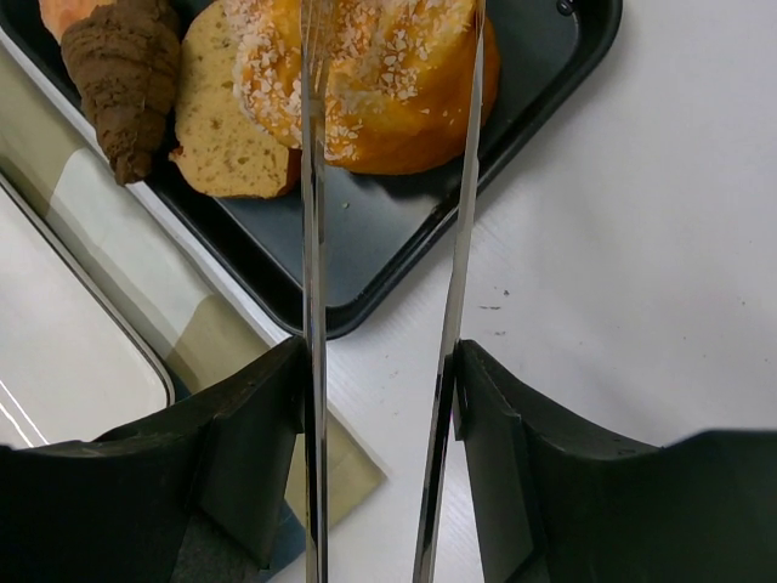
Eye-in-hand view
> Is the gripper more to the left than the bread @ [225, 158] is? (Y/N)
N.
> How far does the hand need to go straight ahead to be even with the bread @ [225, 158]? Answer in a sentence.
The bread @ [225, 158] lies ahead of the gripper tips, along the gripper axis, by 5.7 in.
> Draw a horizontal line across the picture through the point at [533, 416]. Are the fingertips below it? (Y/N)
N.
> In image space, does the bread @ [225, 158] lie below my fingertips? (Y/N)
N.
